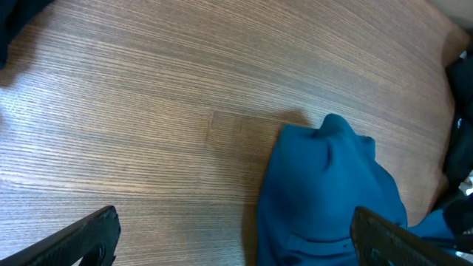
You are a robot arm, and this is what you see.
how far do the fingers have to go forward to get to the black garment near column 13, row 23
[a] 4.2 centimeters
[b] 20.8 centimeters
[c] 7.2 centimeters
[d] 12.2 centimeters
d

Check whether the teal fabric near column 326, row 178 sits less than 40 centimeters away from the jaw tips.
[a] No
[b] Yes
b

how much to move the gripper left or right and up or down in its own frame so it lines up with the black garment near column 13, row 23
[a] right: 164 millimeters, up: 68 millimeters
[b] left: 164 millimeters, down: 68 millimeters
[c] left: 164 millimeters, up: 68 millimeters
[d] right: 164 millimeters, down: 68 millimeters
c

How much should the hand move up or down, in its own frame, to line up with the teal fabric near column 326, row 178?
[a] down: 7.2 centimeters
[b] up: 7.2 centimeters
a

